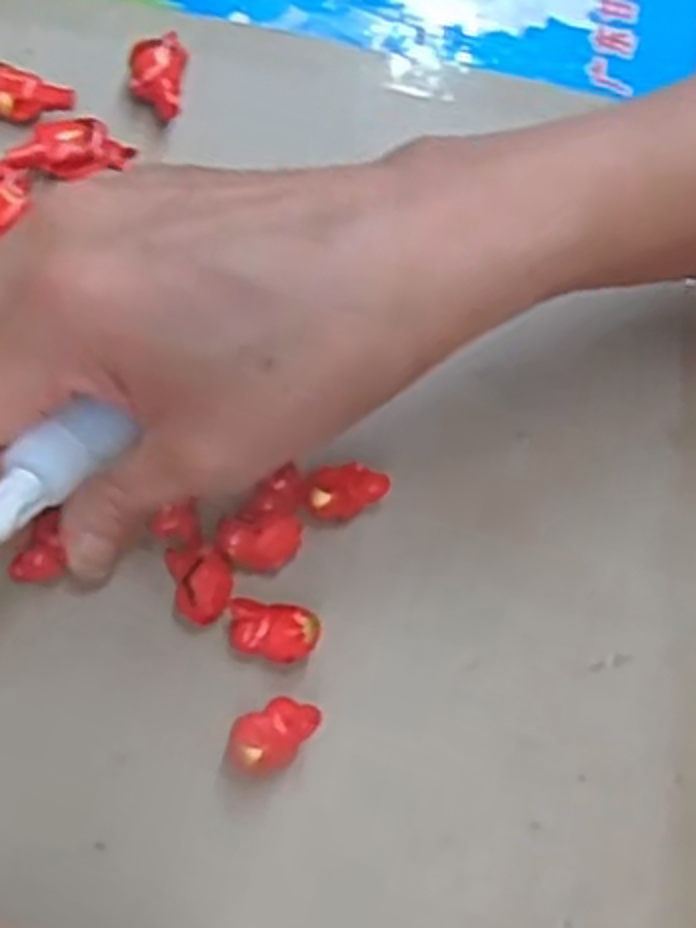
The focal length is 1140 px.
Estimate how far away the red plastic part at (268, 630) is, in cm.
26.9
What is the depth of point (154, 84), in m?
0.36
